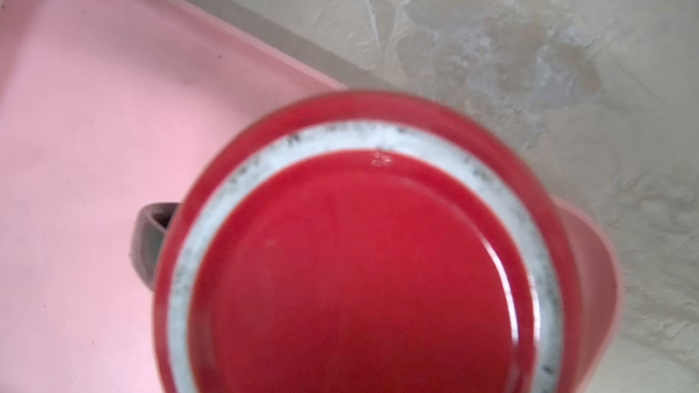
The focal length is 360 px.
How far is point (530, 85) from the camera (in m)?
0.143
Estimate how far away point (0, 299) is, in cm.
16.0
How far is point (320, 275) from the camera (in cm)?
6.5
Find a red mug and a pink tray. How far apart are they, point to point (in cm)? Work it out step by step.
Red mug: pixel (358, 264), depth: about 6.4 cm
Pink tray: pixel (115, 83), depth: about 15.1 cm
Gap across the image: about 12.6 cm
Depth gap = 15.1 - 6.4 = 8.7 cm
Straight-line distance = sqrt(gap across the image^2 + depth gap^2) = sqrt(12.6^2 + 8.7^2) = 15.3 cm
